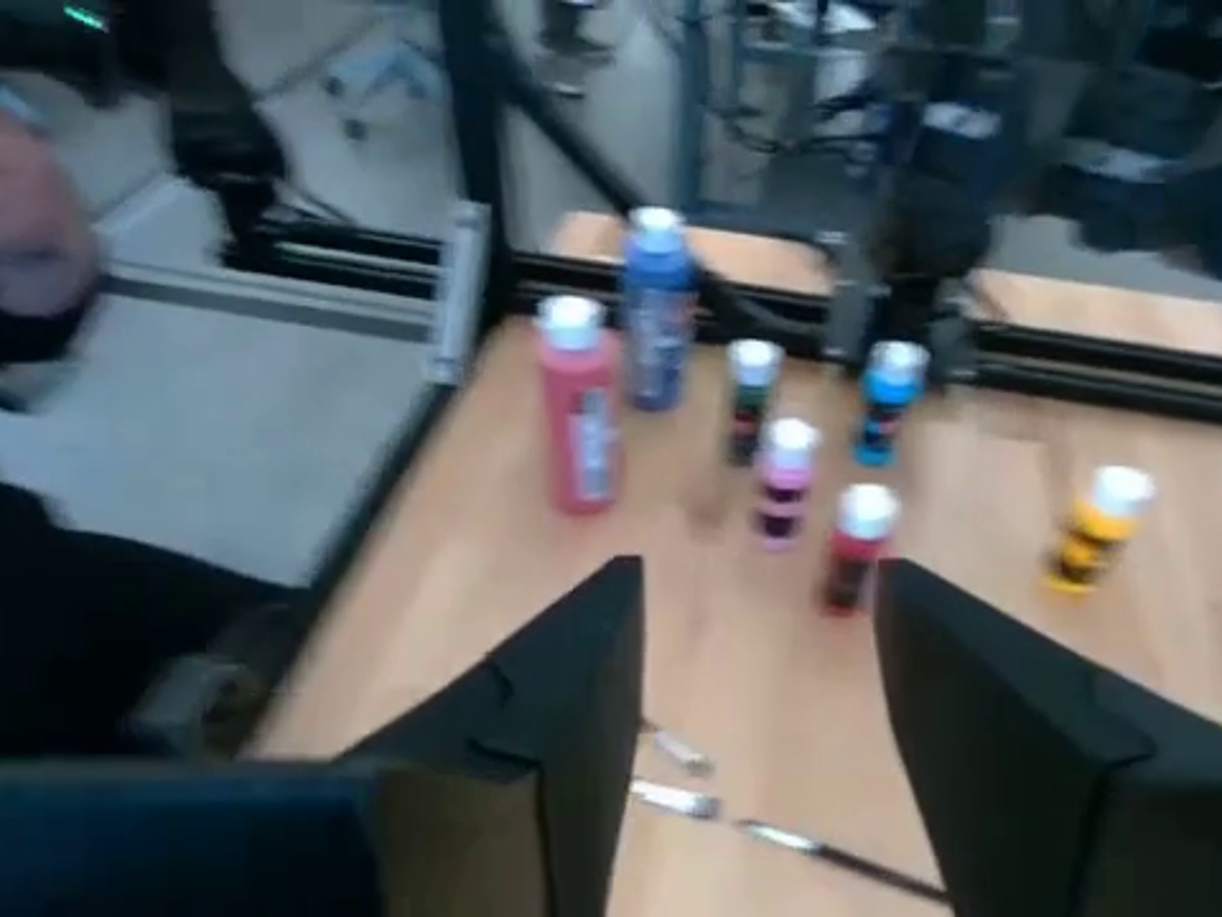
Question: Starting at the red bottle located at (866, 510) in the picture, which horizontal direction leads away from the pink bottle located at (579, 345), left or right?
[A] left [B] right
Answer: B

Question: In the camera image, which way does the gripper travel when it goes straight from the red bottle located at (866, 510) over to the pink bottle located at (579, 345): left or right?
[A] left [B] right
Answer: A

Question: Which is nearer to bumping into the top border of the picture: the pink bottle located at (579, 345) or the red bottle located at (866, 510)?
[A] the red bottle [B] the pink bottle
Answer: B

